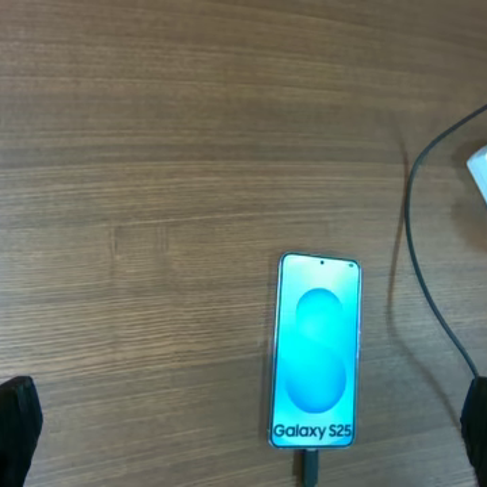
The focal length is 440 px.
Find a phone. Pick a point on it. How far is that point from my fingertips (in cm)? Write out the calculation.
Where the fingertips would meet: at (252, 400), depth ≈ 9.5 cm
Phone: at (314, 391), depth ≈ 33.5 cm
Ahead = object depth - fingertip depth = 33.5 - 9.5 = 24.0 cm
Right of the fingertips ≈ 4.5 cm
Down from the fingertips ≈ 7.8 cm
Straight-line distance = √(ahead² + right² + down²) = √(24.0² + 4.5² + 7.8²) = 25.6 cm
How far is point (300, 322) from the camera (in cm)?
34.0
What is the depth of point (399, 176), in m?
0.401
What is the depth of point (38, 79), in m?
0.313
